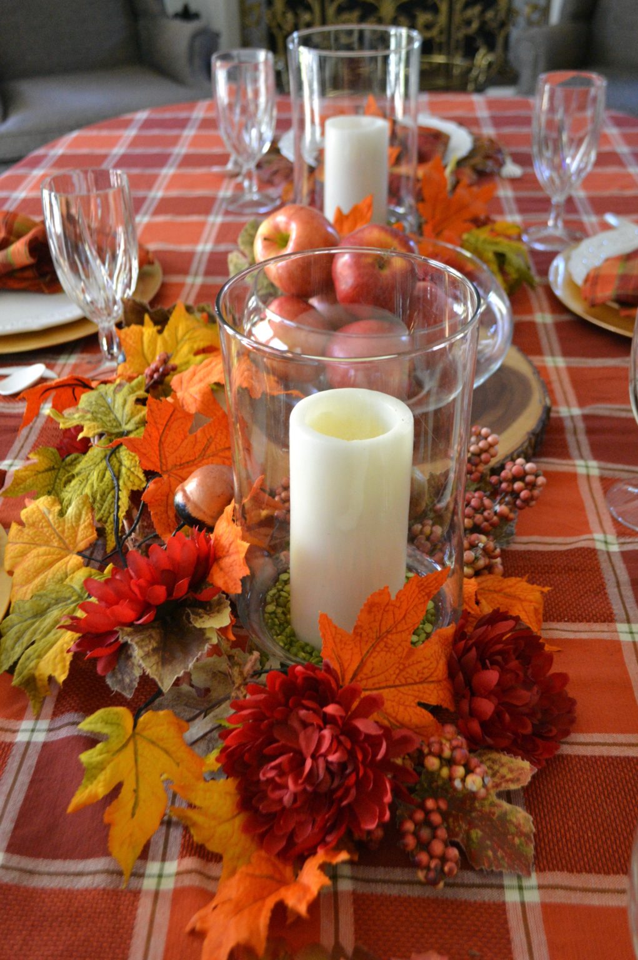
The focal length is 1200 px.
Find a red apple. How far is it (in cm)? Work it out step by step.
Position in the image: (297, 241)
Edges: (286, 207), (308, 295)
Size in pixels = sqrt((308 - 286)^2 + (295 - 207)^2) = 91 px
True size ≈ 7.7 cm
Depth = focal length * true size / size in pixels = 1200 * 7.7 / 91 = 101.5 cm
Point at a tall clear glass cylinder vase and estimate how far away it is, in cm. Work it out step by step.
Position in the image: (347, 435)
Edges: (315, 654), (361, 248)
Size in pixels = sqrt((361 - 315)^2 + (654 - 248)^2) = 409 px
True size ≈ 25.9 cm
Depth = focal length * true size / size in pixels = 1200 * 25.9 / 409 = 76.0 cm
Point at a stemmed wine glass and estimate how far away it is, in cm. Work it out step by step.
Position in the image: (94, 245)
Edges: (80, 171), (111, 367)
Size in pixels = sqrt((111 - 80)^2 + (367 - 171)^2) = 198 px
True size ≈ 17.4 cm
Depth = focal length * true size / size in pixels = 1200 * 17.4 / 198 = 105.5 cm
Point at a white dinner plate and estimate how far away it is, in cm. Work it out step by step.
Position in the image: (423, 119)
Edges: (279, 144), (473, 136)
Size in pixels = sqrt((473 - 279)^2 + (144 - 136)^2) = 194 px
True size ≈ 25.2 cm
Depth = focal length * true size / size in pixels = 1200 * 25.2 / 194 = 155.9 cm
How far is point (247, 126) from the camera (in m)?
1.455
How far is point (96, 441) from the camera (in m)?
0.892
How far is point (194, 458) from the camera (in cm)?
84.9
